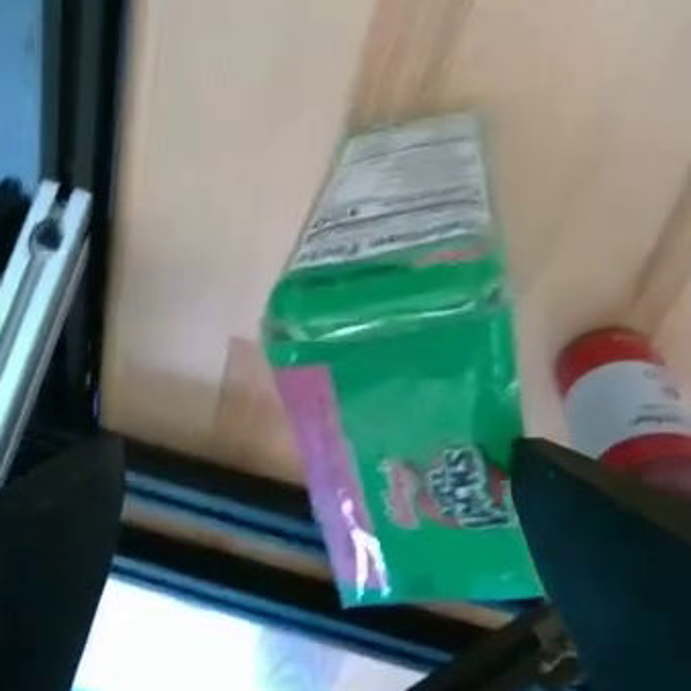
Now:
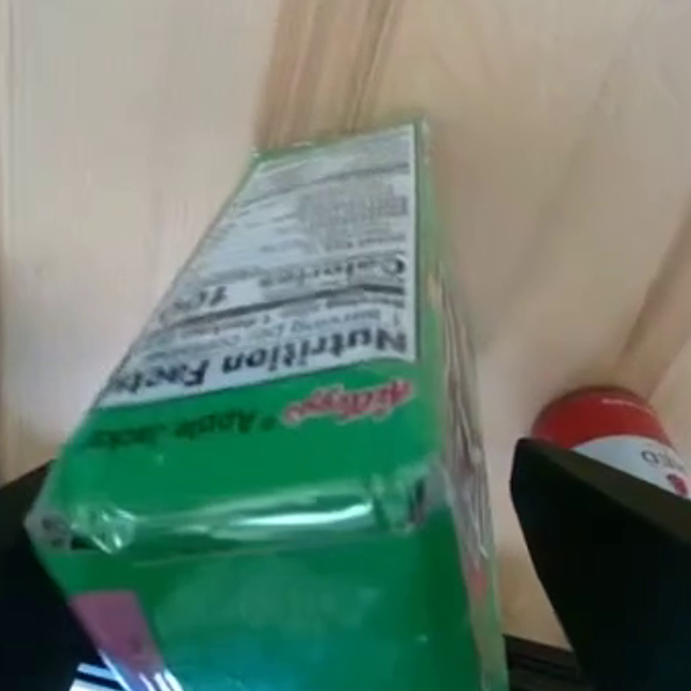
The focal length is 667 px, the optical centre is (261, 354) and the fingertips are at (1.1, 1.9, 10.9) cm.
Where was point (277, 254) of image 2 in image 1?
[389, 189]
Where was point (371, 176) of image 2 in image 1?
[445, 144]
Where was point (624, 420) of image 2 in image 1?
[630, 350]
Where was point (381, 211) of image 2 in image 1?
[458, 163]
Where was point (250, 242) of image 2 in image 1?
[367, 183]
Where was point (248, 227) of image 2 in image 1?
[362, 176]
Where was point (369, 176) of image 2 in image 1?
[443, 144]
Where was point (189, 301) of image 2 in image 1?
[331, 217]
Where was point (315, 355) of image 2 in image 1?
[428, 235]
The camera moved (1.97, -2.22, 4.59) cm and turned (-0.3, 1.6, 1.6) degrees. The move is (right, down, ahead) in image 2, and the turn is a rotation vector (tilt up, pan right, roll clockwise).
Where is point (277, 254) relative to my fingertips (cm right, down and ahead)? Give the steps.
Match in image 1: (389, 189)
Lens distortion: small
With the camera's turn undone = (389, 189) rotated by (0.3, -1.6, -1.6) degrees = (365, 183)
Parallax in x = 365 - 277 = 88 px
Pixels from centre = 365 - 261 = 104 px
Depth = (focal length · move right - pixels from centre · move ahead) / parallax = (667 · 1.97 - 104 · 4.59) / 88 = (1313.99 - 477.36) / 88 = 836.63 / 88 = 9.5 cm
Right of the camera = (x - centre x) · depth / focal length = (277 - 261) · 9.5 / 667 = 0.2 cm
Down from the camera = (y - centre y) · depth / focal length = (254 - 354) · 9.5 / 667 = -1.4 cm
Offset = (right, down, depth) - fingertips = (0.2, -1.4, 9.5) - (1.1, 1.9, 10.9) = (-0.9, -3.3, -1.4) cm
Would the fingertips close on that exact spot? no
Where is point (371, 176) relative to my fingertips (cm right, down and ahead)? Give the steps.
Match in image 1: (445, 144)
Lens distortion: small
With the camera's turn undone = (445, 144) rotated by (0.3, -1.6, -1.6) degrees = (419, 137)
Parallax in x = 419 - 371 = 48 px
Pixels from centre = 419 - 261 = 158 px
Depth = (focal length · move right - pixels from centre · move ahead) / parallax = (667 · 1.97 - 158 · 4.59) / 48 = (1313.99 - 725.22) / 48 = 588.77 / 48 = 12.3 cm
Right of the camera = (x - centre x) · depth / focal length = (371 - 261) · 12.3 / 667 = 2.0 cm
Down from the camera = (y - centre y) · depth / focal length = (176 - 354) · 12.3 / 667 = -3.3 cm
Offset = (right, down, depth) - fingertips = (2.0, -3.3, 12.3) - (1.1, 1.9, 10.9) = (0.9, -5.2, 1.4) cm
Would the fingertips close on that exact spot? no
